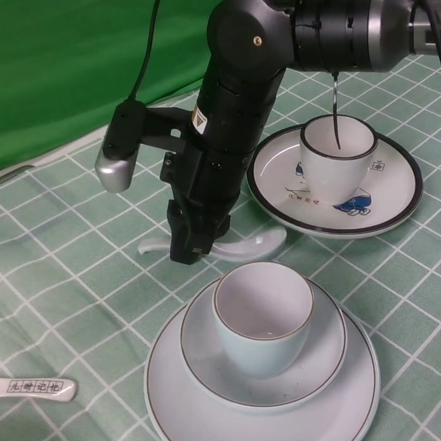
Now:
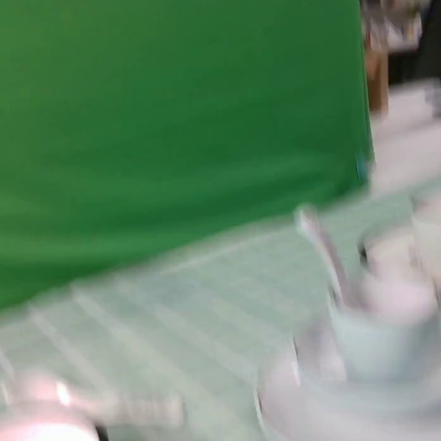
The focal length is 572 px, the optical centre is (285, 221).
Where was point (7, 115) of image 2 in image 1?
out of view
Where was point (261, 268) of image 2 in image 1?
[146, 190]
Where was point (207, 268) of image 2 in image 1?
[89, 187]
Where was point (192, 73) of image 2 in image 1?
out of view
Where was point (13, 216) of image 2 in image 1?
out of view
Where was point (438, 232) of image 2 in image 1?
[324, 165]
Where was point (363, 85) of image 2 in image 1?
out of view
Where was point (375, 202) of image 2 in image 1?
hidden
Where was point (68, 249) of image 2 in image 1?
out of view
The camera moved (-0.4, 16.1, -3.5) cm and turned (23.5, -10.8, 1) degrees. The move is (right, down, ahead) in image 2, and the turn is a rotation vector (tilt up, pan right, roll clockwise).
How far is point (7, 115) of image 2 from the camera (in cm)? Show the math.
In image 1: out of view, so can't triangulate
Depth by eye ≈ 56.6 cm
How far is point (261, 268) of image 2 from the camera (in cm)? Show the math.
In image 1: (146, 190)
Lens distortion: small
Corrected for the turn = (146, 190) rotated by (-23.5, 10.8, -1) degrees = (254, 433)
Shift in y = 433 − 268 = 165 px
Pixels from centre = 433 − 221 = 212 px
Depth = (focal length × move down − pixels from centre × move ahead) ÷ shift = (572 × 16.1 − 212 × (-3.5)) ÷ 165 = (9209.2 − (-742)) ÷ 165 = 9951.2 ÷ 165 = 60.3 cm
